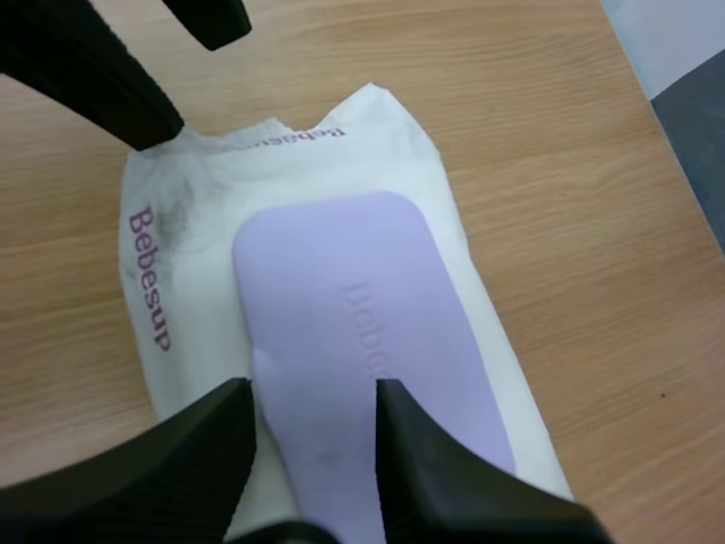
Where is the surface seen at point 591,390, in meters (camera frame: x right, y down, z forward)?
(0.120, 0.060, 0.231)

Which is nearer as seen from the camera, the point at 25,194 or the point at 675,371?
the point at 25,194

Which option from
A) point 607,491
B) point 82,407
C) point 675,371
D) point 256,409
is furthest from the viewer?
point 675,371

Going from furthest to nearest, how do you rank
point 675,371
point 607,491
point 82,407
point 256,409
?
1. point 675,371
2. point 607,491
3. point 82,407
4. point 256,409

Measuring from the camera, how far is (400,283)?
119 mm

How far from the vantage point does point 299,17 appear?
24.6 centimetres

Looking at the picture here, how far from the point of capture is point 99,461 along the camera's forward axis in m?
0.07

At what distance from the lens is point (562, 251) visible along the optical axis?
0.25 metres

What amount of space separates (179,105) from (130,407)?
0.14 meters

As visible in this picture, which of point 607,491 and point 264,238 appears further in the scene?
point 607,491

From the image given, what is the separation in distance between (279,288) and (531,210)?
18.8 centimetres

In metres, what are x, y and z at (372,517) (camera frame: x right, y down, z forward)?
(0.002, 0.059, 0.106)

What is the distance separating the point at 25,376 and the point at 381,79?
0.723ft

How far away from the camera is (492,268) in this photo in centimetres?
23.6

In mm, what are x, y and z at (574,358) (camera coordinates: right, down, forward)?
(112, 44, 234)

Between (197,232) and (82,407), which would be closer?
(197,232)

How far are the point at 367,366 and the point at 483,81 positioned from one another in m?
0.23

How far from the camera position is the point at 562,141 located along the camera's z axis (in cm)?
27.6

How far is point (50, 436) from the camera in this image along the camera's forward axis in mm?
154

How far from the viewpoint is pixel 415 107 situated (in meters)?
0.25

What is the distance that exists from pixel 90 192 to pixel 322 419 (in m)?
0.15

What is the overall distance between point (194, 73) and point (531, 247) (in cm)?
20.1

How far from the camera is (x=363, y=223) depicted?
0.396 ft
